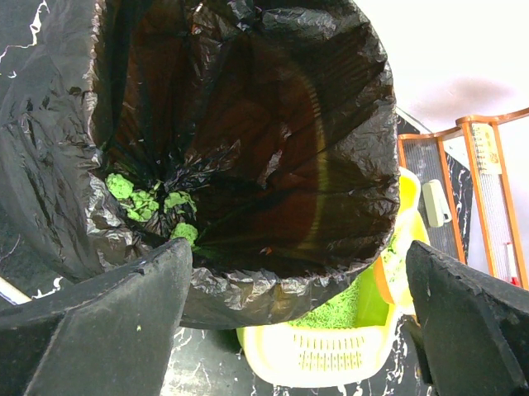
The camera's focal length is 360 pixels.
Input: Left of the end effector or right of it, where's the black bag at (x=232, y=124)?
Output: Left
Input: How much further along its pointing direction must the tool tip go to reach the level of the black bag at (x=232, y=124)? No need to be exact.
Output: About 29 centimeters
